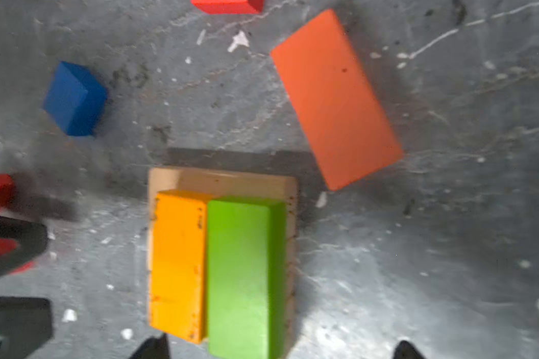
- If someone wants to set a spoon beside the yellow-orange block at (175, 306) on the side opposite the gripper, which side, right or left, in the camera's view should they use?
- left
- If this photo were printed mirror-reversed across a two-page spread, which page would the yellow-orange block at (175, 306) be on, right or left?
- right
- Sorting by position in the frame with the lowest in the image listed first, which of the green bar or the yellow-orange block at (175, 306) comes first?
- the yellow-orange block
